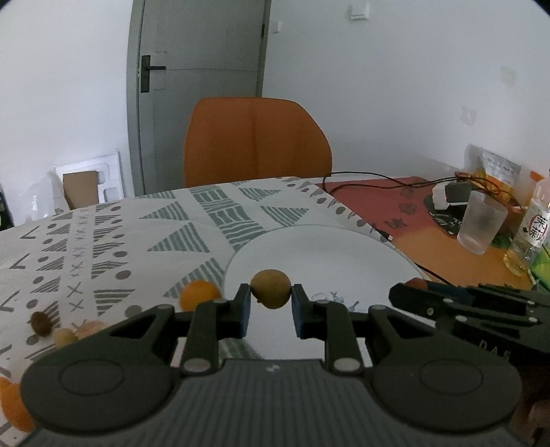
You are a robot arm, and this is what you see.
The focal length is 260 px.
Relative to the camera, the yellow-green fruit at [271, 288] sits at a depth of 13.6 centimetres.
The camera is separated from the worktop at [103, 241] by 30.1 centimetres.
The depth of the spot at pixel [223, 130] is 68.2 centimetres.
